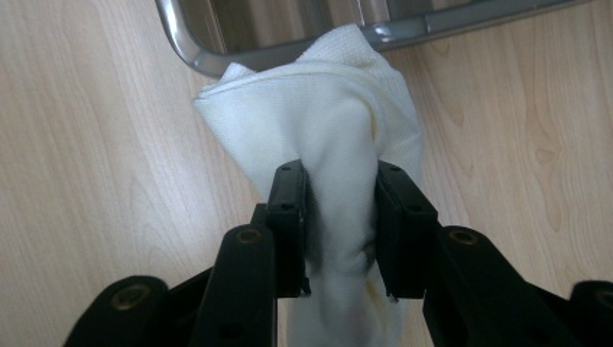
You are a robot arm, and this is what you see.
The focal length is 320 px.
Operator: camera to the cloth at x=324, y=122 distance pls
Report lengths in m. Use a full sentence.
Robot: From the lens, the cloth at x=324, y=122 is about 0.096 metres away.
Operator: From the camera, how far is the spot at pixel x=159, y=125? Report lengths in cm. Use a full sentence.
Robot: The spot at pixel x=159, y=125 is at a depth of 19.9 centimetres.
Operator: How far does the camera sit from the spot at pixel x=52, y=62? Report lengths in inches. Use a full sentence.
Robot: The spot at pixel x=52, y=62 has a depth from the camera of 7.5 inches.
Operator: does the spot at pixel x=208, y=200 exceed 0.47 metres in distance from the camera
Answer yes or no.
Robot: No.
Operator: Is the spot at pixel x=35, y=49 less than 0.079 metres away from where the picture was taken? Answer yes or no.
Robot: No.
